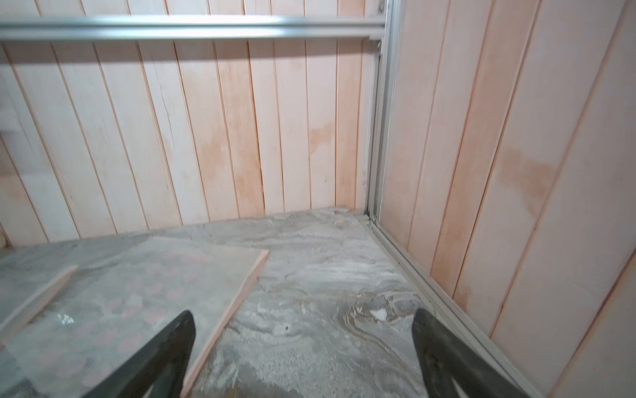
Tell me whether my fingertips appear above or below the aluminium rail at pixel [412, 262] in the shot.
below
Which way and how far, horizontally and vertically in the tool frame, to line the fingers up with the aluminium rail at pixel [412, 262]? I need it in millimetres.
205 millimetres right and 209 millimetres down
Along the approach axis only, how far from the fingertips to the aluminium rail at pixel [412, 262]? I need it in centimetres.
27.0 centimetres
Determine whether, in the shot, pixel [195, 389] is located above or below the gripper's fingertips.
below
